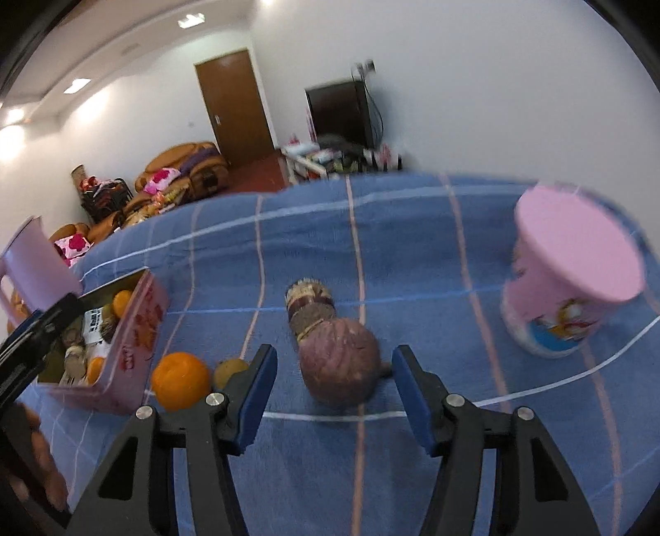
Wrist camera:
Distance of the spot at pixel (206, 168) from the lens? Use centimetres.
261.9
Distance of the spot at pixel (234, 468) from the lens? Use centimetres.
11.6
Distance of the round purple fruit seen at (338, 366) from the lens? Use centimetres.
11.7
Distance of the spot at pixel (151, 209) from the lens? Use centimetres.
158.3
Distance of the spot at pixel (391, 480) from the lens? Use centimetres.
10.1
